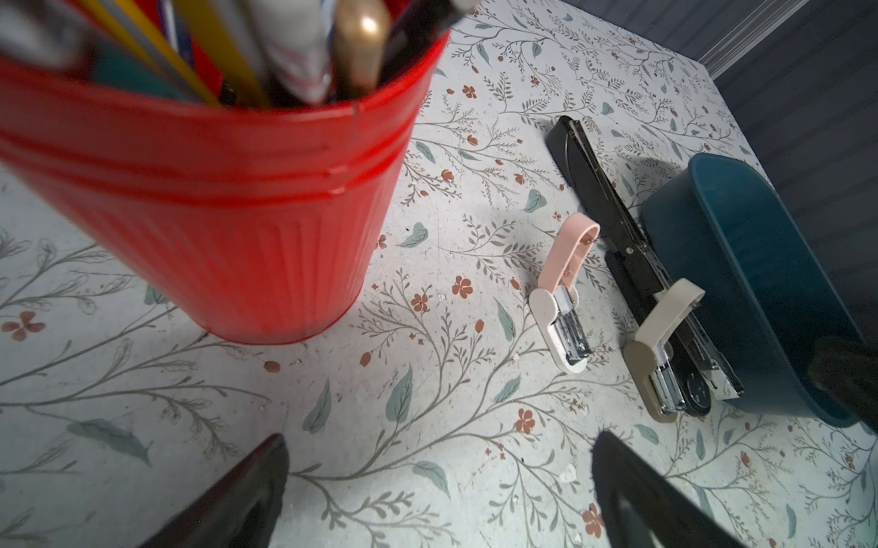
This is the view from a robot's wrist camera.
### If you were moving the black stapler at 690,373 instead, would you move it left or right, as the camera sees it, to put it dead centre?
left

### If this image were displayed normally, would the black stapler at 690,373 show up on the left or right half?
right

